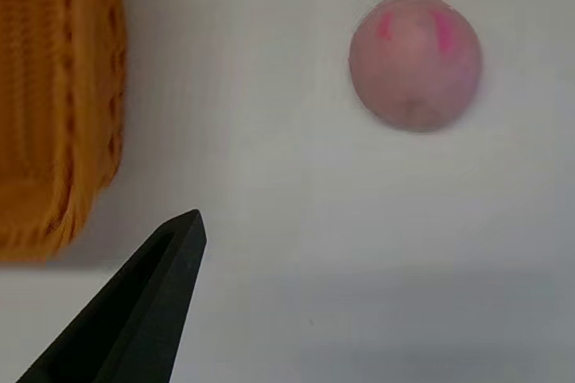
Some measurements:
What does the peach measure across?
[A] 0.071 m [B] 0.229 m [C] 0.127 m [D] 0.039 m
A

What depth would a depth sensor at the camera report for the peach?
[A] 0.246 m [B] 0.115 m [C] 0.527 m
A

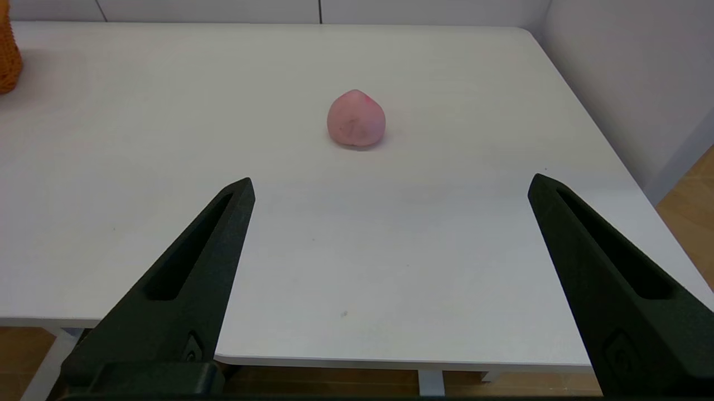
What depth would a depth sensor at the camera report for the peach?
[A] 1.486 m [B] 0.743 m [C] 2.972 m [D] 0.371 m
D

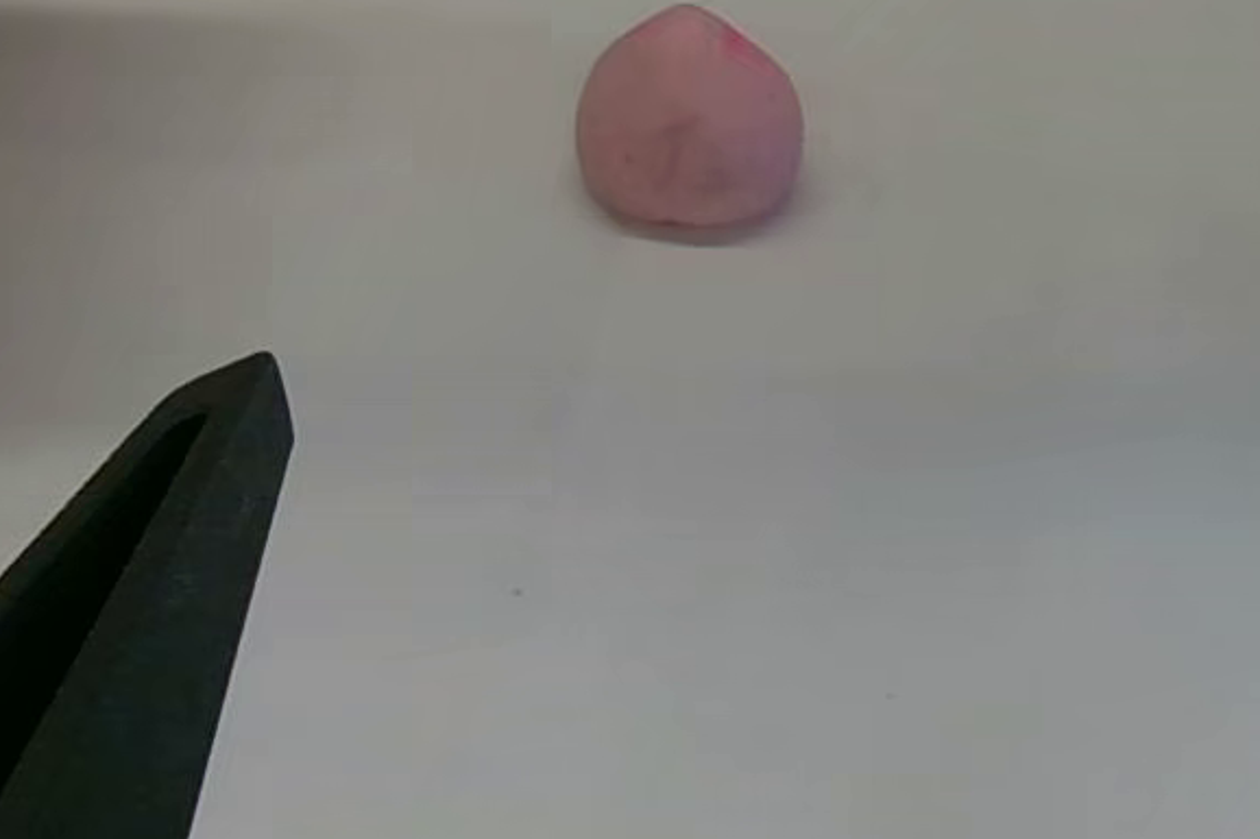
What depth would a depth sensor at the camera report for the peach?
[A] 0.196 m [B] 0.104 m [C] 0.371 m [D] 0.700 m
C

